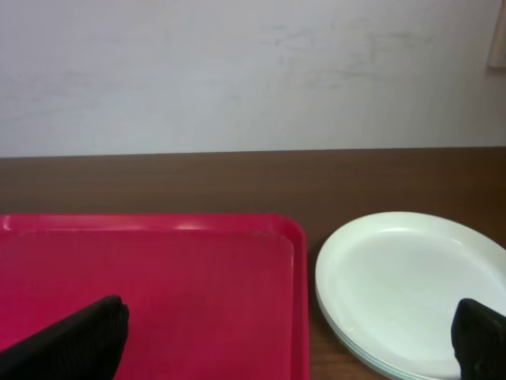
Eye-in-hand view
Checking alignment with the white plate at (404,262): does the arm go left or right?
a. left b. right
b.
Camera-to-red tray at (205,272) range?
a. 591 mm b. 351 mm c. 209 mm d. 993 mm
b.
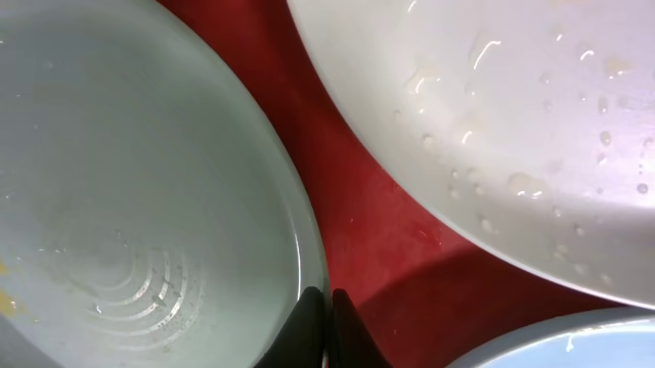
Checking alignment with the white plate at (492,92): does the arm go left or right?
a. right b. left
a.
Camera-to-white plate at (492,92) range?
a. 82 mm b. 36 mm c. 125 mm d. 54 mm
a.
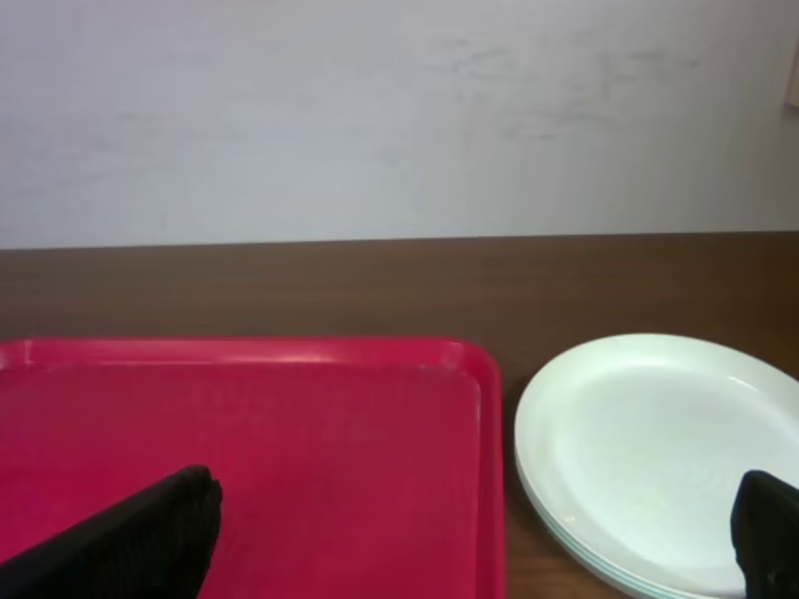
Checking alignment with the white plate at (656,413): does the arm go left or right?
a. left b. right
b.
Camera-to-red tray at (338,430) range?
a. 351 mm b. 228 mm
a.
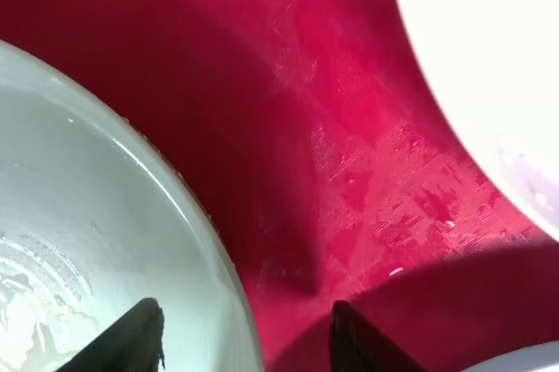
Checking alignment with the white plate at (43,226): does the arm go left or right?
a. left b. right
a.
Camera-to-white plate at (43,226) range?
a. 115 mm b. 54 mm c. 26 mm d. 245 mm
a.
